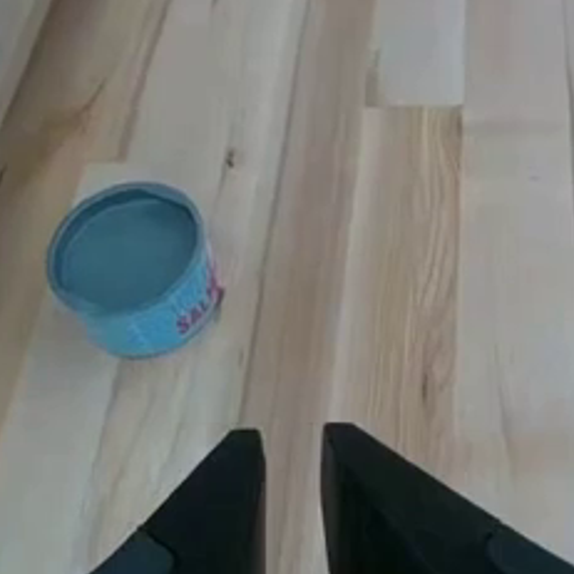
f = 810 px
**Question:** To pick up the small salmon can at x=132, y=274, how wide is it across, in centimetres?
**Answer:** 6.2 cm

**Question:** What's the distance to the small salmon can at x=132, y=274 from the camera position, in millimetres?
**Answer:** 323 mm

